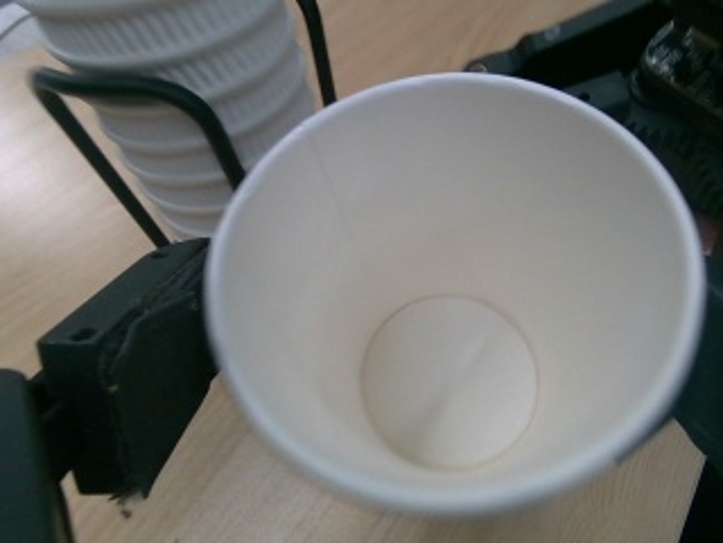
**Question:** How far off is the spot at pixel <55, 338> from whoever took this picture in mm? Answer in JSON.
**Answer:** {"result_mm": 68}

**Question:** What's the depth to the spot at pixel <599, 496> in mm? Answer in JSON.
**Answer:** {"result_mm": 174}

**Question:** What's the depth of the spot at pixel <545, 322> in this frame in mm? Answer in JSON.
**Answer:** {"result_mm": 108}

